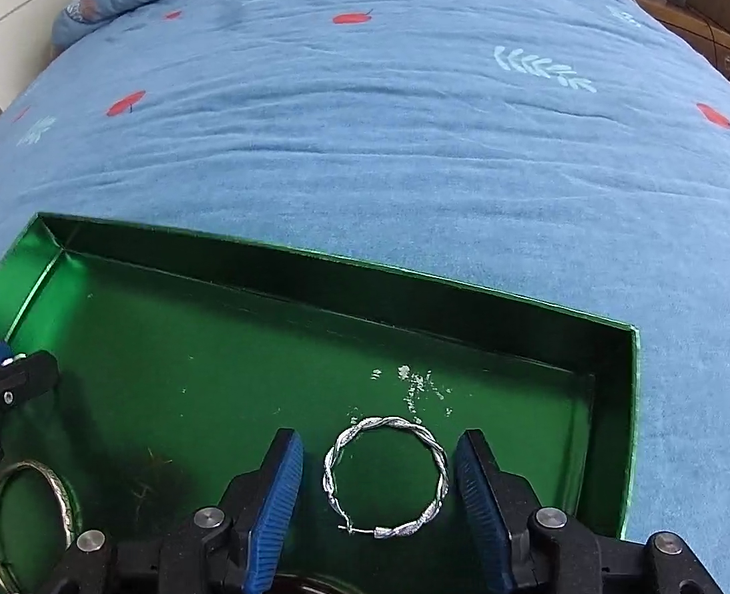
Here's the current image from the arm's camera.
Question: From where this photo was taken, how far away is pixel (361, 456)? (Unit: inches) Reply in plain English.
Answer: Depth: 5.0 in.

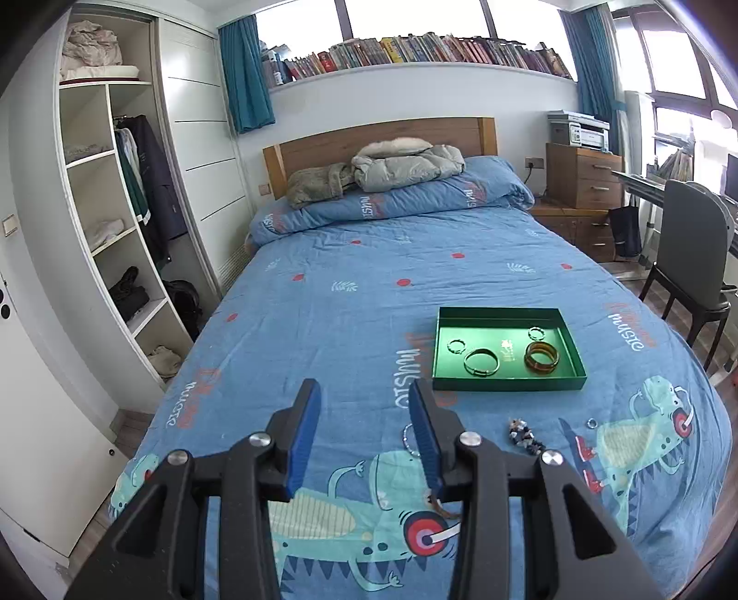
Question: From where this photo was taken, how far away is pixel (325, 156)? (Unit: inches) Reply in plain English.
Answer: Depth: 65.0 in.

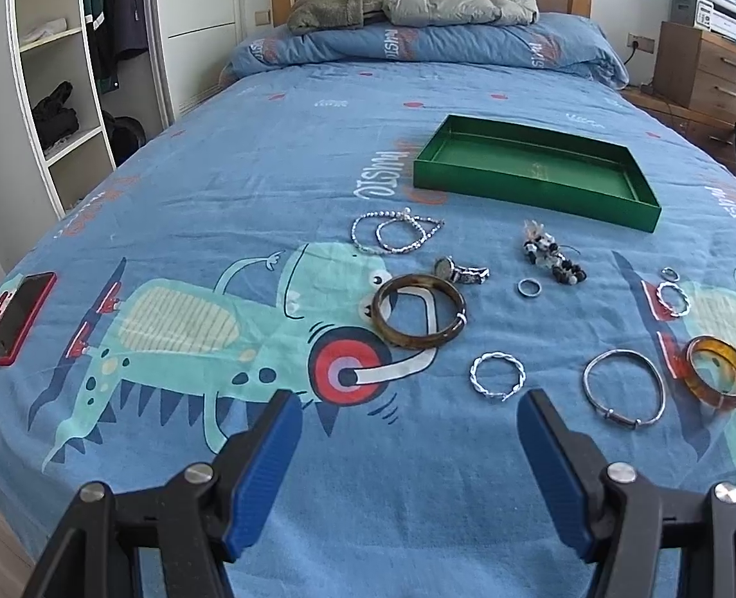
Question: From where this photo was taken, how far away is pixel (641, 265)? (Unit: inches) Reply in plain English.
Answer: Depth: 12.9 in.

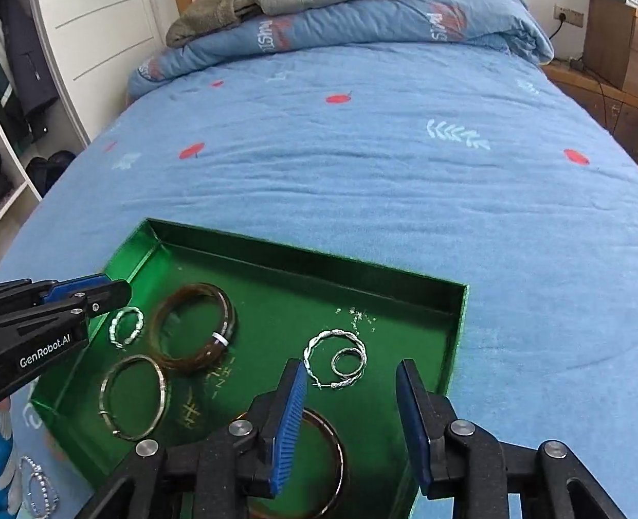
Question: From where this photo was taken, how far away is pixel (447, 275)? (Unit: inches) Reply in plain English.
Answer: Depth: 8.9 in.

